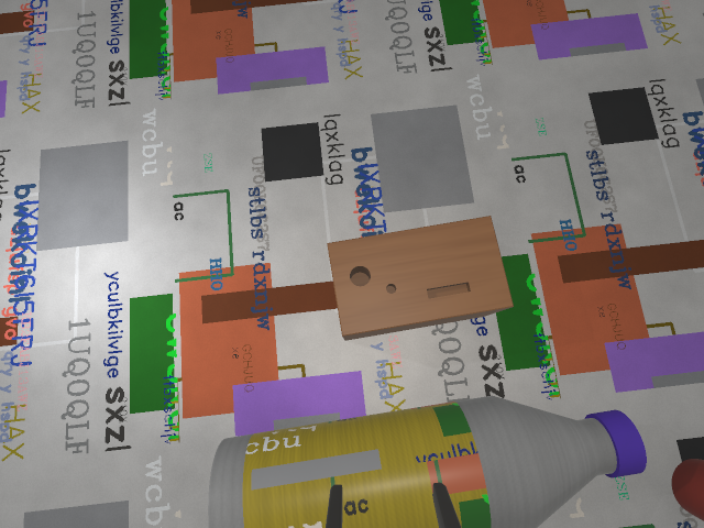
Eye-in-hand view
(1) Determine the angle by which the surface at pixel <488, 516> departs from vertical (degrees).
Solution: 64
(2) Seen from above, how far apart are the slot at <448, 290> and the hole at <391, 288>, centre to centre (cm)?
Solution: 2.8
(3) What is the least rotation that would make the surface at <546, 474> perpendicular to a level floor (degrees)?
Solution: 65
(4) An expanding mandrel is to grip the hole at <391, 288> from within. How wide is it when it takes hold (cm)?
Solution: 0.5
